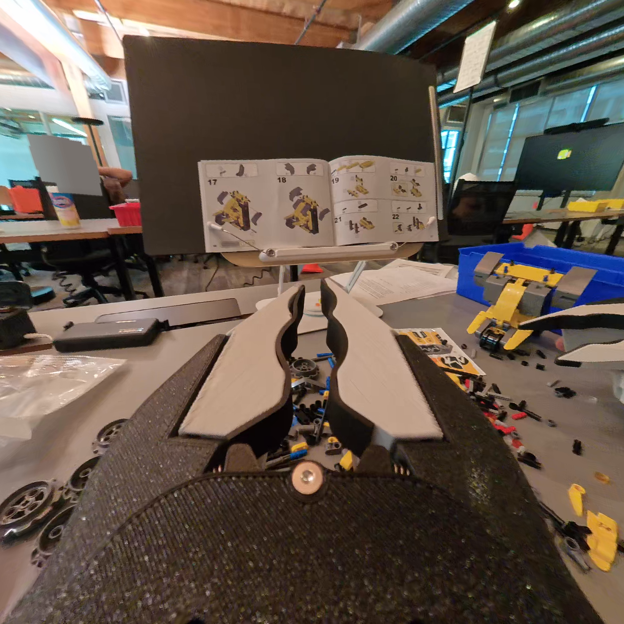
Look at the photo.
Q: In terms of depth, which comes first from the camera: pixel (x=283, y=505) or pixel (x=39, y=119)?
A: pixel (x=283, y=505)
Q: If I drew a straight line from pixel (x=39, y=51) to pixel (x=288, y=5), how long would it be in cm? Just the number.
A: 345
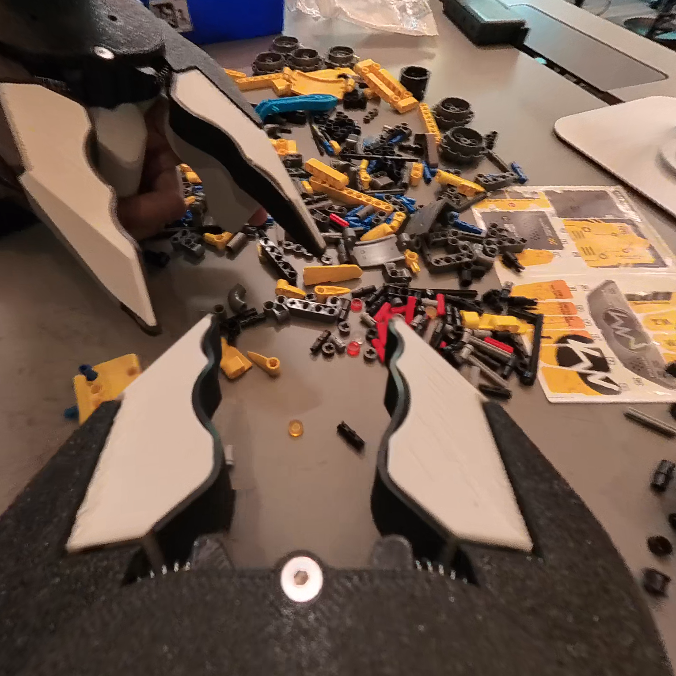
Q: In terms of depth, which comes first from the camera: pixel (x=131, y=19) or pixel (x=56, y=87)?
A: pixel (x=56, y=87)
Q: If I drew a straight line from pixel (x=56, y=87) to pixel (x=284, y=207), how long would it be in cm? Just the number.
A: 10
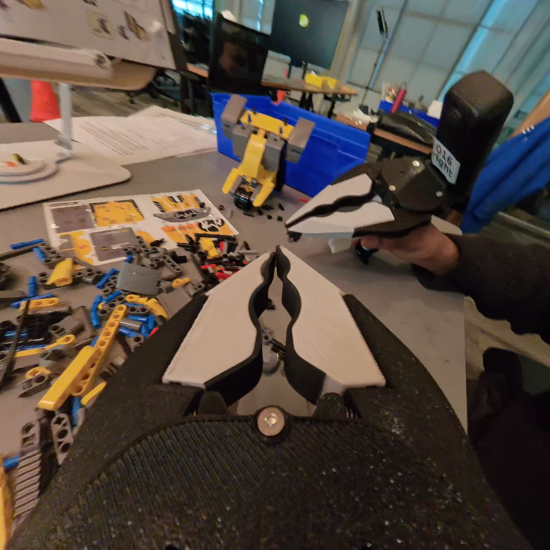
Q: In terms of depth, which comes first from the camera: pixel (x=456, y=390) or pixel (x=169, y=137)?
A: pixel (x=456, y=390)
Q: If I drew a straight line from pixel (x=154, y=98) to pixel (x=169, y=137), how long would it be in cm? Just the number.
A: 392
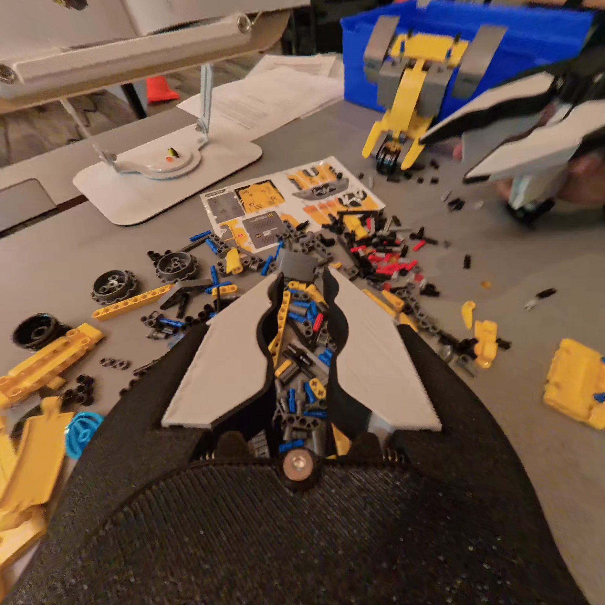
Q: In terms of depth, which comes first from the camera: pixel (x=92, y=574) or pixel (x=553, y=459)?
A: pixel (x=92, y=574)
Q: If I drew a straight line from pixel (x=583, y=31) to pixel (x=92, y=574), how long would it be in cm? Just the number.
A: 69
